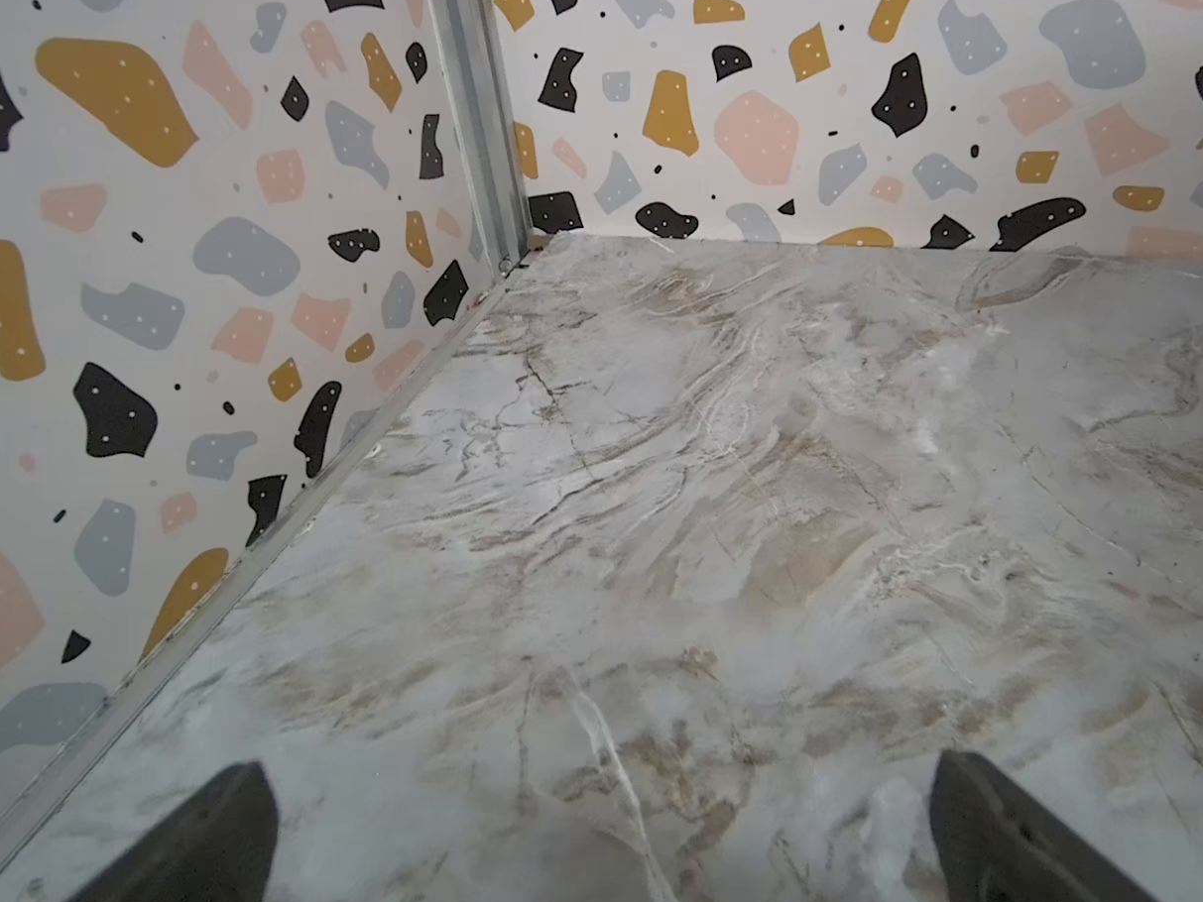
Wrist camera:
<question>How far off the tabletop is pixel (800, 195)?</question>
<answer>around 16 mm</answer>
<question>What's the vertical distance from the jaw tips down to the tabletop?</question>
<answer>around 106 mm</answer>
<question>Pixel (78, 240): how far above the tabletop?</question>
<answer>around 119 mm</answer>
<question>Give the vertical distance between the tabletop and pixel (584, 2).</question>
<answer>around 141 mm</answer>
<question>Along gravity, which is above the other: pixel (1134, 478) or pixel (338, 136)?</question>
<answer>pixel (338, 136)</answer>
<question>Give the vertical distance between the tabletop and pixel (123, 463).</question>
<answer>around 34 mm</answer>
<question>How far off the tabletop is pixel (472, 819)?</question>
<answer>around 0 mm</answer>
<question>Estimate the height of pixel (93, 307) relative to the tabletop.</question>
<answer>around 95 mm</answer>
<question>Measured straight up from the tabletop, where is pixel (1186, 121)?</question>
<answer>around 58 mm</answer>
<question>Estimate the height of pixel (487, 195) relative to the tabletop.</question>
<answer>around 28 mm</answer>
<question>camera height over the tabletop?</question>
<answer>around 203 mm</answer>
